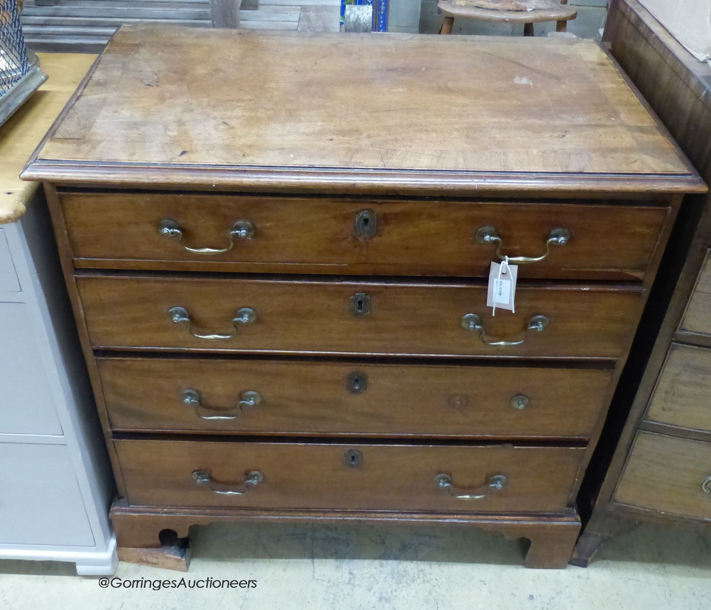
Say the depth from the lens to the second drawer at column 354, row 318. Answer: 138.7 centimeters
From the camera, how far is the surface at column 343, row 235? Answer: 130.4 centimeters
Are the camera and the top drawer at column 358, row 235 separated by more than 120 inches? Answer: no
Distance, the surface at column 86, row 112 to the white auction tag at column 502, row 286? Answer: 63.2 centimeters
